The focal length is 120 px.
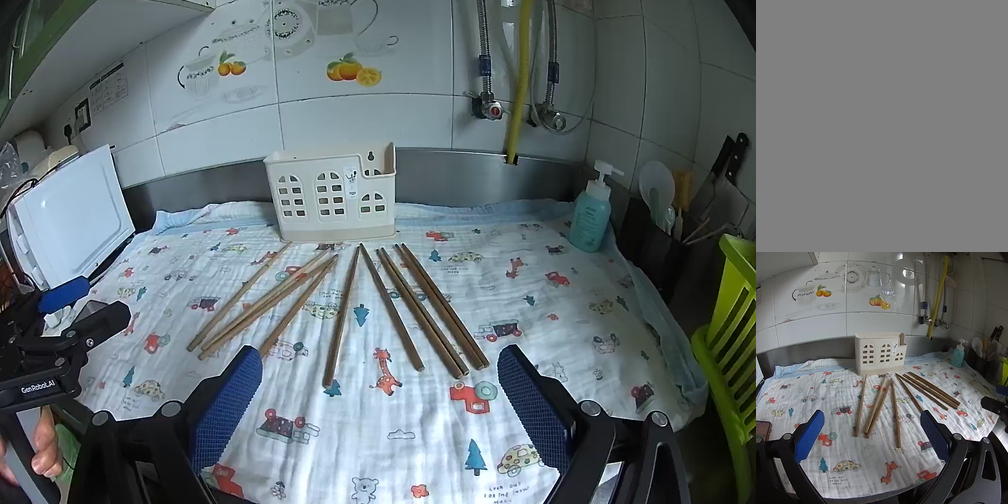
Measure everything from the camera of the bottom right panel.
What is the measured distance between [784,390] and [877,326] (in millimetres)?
468

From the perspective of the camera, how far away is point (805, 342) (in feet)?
1.37

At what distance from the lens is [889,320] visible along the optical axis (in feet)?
1.69

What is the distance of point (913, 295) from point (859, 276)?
0.28 m

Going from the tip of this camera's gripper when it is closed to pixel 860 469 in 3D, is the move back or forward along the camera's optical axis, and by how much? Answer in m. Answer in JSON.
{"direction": "forward", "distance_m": 0.035}

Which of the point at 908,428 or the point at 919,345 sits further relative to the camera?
the point at 919,345

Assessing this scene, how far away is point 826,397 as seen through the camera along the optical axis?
31.7cm

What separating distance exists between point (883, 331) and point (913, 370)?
0.23 meters

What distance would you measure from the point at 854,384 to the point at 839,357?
186 millimetres

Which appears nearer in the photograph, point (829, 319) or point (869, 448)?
point (869, 448)

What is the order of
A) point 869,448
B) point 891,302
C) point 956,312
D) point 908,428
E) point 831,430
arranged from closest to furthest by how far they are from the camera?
1. point 869,448
2. point 831,430
3. point 908,428
4. point 891,302
5. point 956,312

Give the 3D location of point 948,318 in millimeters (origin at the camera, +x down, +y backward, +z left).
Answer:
(-376, -612, -435)

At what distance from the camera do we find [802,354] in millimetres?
427

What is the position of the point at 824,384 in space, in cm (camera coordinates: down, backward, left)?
(2.2, -36.7, 18.9)

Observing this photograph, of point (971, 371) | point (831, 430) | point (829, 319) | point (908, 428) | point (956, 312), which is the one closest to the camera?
point (831, 430)

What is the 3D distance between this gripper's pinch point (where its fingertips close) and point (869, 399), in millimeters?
203

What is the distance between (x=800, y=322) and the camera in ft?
1.23

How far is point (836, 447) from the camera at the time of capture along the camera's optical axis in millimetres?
197

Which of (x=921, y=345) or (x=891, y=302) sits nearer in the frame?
(x=891, y=302)

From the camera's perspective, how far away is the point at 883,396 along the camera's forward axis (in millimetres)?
340

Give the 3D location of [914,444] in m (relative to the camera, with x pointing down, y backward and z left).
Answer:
(0.141, -0.219, -0.072)

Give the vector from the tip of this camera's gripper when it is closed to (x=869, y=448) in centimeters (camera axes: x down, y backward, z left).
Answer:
(10.7, -7.7, 1.1)

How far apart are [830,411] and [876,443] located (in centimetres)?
14.0

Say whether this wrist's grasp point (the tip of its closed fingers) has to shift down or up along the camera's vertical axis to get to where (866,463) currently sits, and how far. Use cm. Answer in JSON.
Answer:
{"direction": "down", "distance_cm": 12.4}

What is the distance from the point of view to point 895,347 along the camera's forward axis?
0.42 metres

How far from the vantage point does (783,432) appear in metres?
0.19

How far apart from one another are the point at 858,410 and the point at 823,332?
36.8 cm
